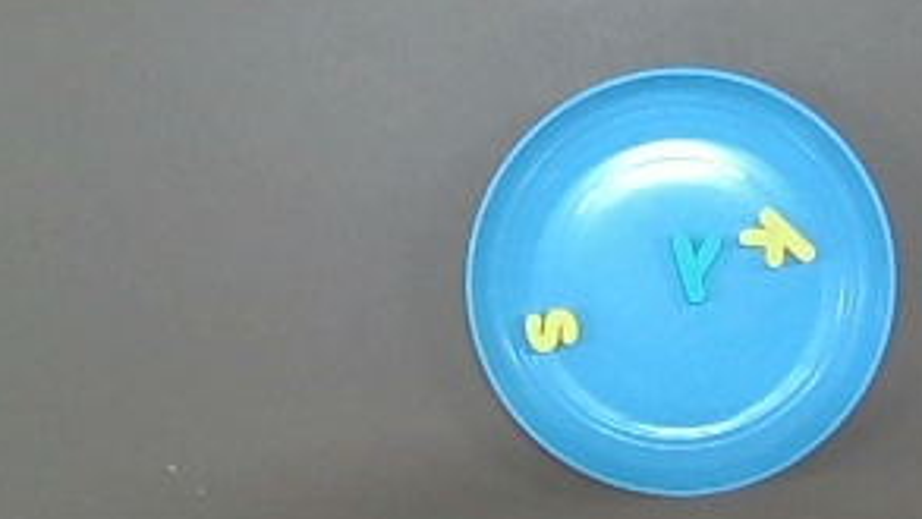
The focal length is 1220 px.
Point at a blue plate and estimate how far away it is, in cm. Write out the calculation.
Location: (684, 250)
Edges: (531, 433), (833, 130)
Apparent size = √((833 − 531)² + (433 − 130)²) = 428 px
Real size ≈ 19.8 cm
Depth = focal length × real size ÷ apparent size = 1220 × 19.8 ÷ 428 = 56.4 cm
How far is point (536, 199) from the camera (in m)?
0.569
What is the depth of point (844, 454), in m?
0.595
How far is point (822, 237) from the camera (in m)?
0.573
